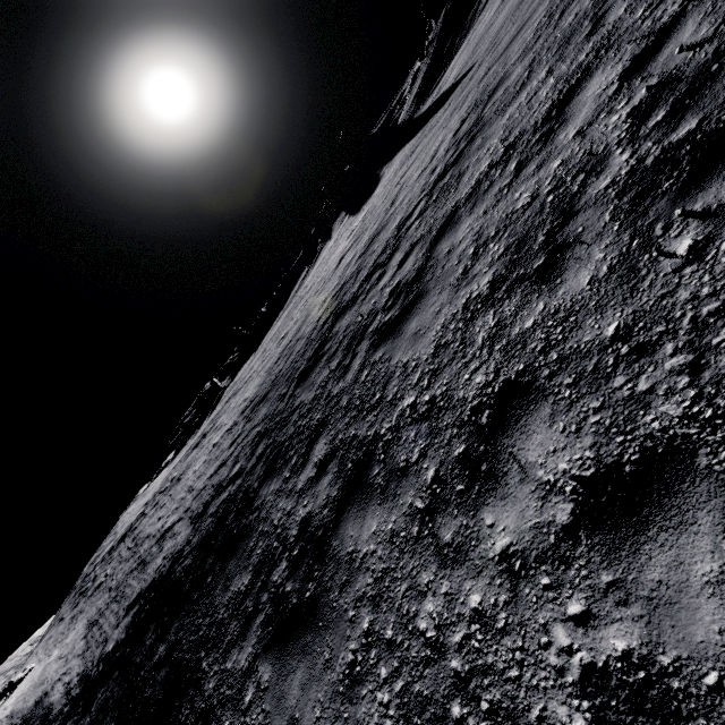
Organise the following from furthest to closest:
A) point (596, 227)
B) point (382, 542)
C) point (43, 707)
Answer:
point (43, 707) > point (382, 542) > point (596, 227)

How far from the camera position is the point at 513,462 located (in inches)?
97.4

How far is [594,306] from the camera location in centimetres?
250

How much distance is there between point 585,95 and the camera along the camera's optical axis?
160 inches

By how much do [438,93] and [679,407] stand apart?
2362 cm

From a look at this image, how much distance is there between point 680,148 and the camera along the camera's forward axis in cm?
252

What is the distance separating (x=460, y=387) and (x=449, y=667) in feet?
6.70

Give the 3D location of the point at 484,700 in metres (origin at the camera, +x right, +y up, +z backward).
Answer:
(0.65, -1.80, -1.93)

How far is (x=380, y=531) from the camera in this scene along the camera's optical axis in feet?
11.3

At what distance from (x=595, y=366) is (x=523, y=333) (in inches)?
30.2

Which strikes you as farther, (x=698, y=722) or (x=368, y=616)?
(x=368, y=616)

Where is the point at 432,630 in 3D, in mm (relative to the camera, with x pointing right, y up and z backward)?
(466, -1791, -2424)

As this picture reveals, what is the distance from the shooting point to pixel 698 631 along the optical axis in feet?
4.52

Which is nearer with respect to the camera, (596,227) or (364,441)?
(596,227)

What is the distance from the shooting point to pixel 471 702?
199cm

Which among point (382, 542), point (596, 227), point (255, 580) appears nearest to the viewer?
point (596, 227)

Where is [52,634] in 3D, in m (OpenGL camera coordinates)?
(-18.30, -16.09, -21.41)

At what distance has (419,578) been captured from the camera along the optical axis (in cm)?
274

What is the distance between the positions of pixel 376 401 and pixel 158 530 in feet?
54.4

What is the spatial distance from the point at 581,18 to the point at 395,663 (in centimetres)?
819

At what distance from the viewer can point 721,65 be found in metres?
2.57

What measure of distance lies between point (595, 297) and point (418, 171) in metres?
9.19
